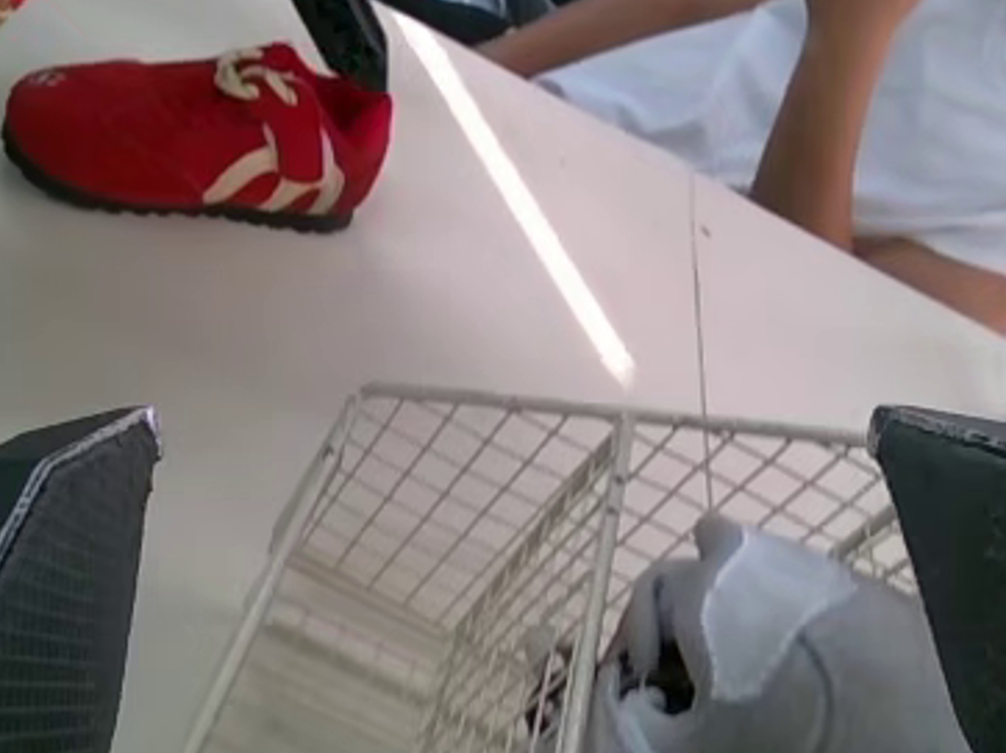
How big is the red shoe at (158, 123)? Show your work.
Actual span ~ 15.8 cm
Edge pixels: (5, 107), (384, 147)
Apparent span = sqrt((384 - 5)**2 + (147 - 107)**2) = 381 px
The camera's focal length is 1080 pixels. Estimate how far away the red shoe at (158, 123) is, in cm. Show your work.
Depth = focal length * actual span / apparent span = 1080 * 15.8 / 381 = 44.8 cm
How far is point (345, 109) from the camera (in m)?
0.484
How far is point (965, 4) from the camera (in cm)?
91.7
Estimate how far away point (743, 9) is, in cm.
101.9
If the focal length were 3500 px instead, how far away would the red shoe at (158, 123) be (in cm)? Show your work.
Depth = focal length * actual span / apparent span = 3500 * 15.8 / 381 = 145.1 cm
